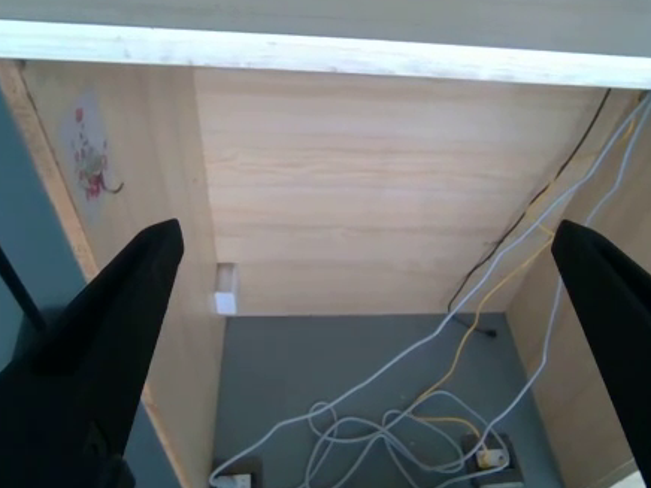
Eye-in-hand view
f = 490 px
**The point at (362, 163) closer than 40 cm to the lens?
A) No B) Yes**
A)

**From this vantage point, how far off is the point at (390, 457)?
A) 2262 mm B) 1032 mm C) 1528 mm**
B)

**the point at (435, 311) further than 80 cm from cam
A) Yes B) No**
A)

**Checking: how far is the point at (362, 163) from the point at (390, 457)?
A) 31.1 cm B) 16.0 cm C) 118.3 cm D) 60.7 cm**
D)

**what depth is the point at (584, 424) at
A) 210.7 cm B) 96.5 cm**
B)

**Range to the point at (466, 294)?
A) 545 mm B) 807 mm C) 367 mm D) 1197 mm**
D)

